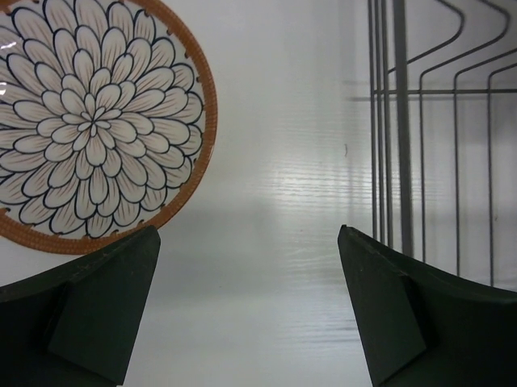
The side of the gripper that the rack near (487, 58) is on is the right.
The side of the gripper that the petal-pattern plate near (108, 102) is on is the left.
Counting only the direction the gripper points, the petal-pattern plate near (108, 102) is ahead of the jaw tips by 14 cm.
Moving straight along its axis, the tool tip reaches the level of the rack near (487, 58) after 19 cm.
